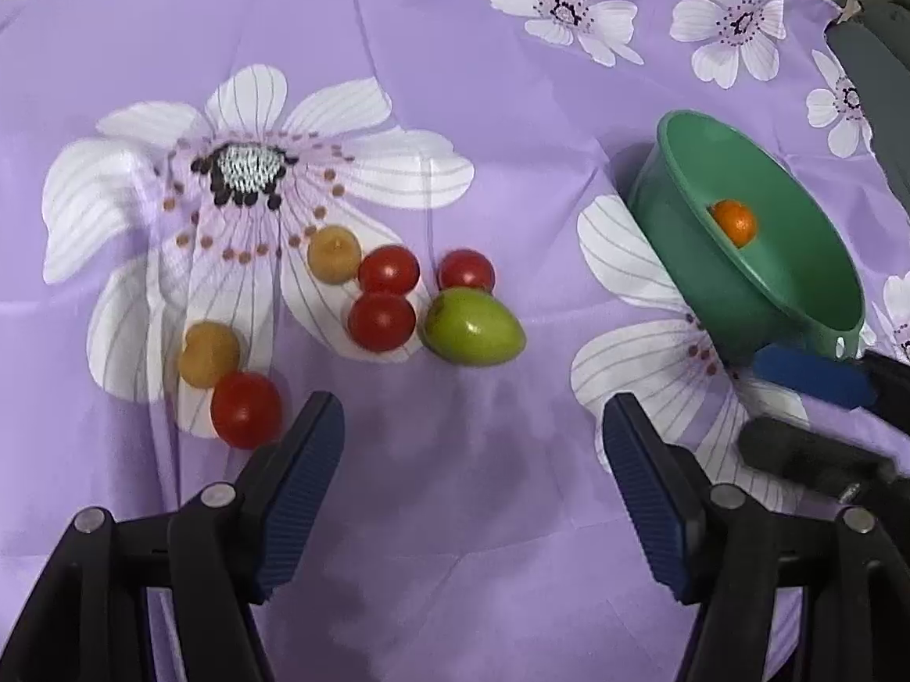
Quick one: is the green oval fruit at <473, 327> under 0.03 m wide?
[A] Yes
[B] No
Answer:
B
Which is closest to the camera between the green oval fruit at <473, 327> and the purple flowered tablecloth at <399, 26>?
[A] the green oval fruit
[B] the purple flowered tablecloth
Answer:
A
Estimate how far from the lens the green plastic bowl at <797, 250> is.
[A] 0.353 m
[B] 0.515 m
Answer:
A
